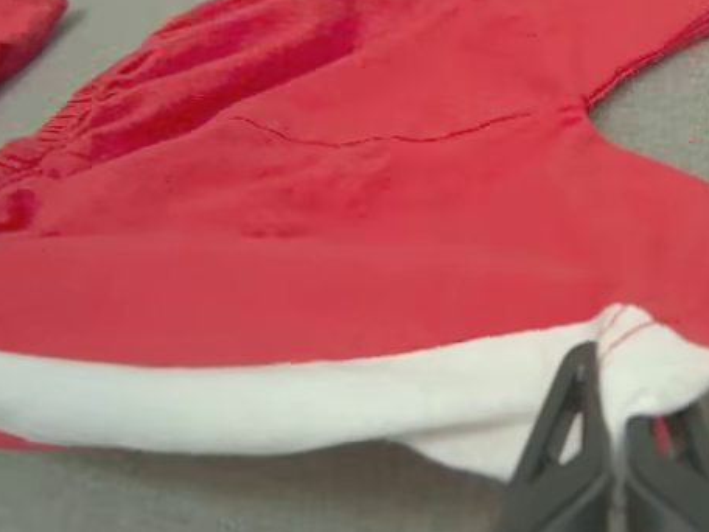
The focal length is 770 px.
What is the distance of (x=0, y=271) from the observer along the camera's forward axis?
0.968 feet

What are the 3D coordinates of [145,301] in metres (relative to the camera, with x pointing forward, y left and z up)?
(0.257, 0.059, -0.011)

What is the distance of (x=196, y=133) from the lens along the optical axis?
0.335 metres

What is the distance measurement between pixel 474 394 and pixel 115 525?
173mm

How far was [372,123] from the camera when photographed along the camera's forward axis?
1.001ft

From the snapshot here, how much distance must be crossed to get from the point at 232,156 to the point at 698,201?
18.1 centimetres

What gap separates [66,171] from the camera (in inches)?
14.17

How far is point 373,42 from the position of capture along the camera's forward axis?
0.344 meters

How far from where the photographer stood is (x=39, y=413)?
0.243 metres

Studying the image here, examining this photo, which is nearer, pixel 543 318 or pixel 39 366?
pixel 543 318

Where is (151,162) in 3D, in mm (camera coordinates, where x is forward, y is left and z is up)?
(332, 74, 39)

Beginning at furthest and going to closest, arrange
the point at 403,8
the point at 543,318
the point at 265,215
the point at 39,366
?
the point at 403,8
the point at 265,215
the point at 39,366
the point at 543,318

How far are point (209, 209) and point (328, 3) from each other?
0.127 meters

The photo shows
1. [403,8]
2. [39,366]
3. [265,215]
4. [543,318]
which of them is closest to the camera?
[543,318]

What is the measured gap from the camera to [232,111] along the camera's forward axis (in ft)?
1.123

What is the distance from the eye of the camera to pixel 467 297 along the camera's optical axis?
206mm

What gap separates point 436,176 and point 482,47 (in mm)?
73

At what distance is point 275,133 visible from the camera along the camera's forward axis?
322 mm

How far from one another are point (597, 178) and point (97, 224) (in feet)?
0.610

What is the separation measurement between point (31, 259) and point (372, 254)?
0.398 feet

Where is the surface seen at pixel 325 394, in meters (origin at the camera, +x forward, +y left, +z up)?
(0.193, 0.006, -0.031)

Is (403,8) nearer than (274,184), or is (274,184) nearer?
(274,184)
